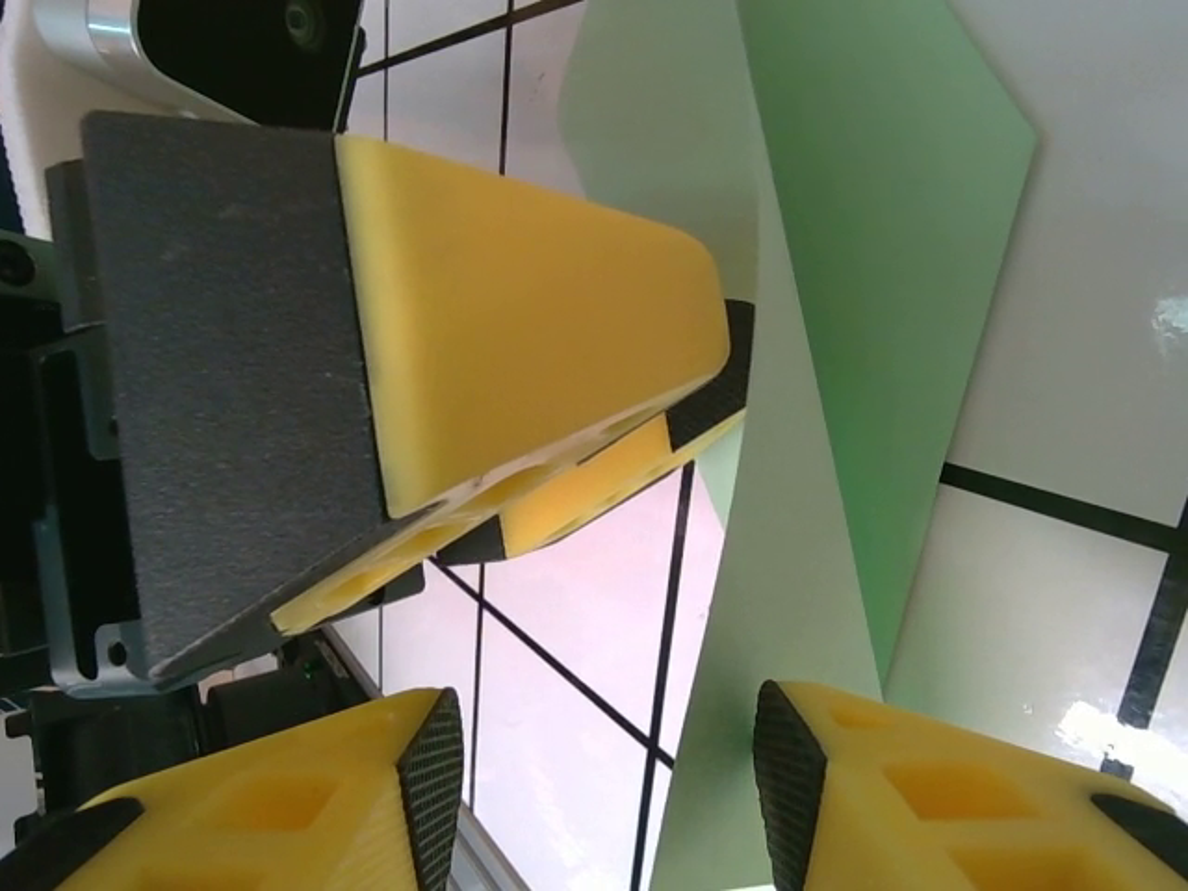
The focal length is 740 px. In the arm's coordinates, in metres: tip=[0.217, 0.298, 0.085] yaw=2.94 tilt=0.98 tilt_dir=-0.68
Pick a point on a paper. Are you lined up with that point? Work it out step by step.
Paper: at (873, 279)
Going straight down, the gripper lands at: (924, 614)
Gap right in the image ≈ -0.010 m
Gap up in the image ≈ 0.062 m
Image right, in the arm's axes = (cos(yaw), sin(yaw)) = (cos(2.94), sin(2.94)) = (-0.980, 0.200)
Image up, in the arm's axes = (-sin(yaw), cos(yaw)) = (-0.200, -0.980)
Move = gap right * image right + gap up * image up = -0.010 * (-0.980, 0.200) + 0.062 * (-0.200, -0.980) = (-0.003, -0.063) m
Target = tip + move = (0.217, 0.298) + (-0.003, -0.063) = (0.214, 0.235) m
Distance to move = sqrt((-0.003)^2 + (-0.063)^2) = 0.063 m
Lined up (within 0.02 m)? 0.063 >= 0.02, so no
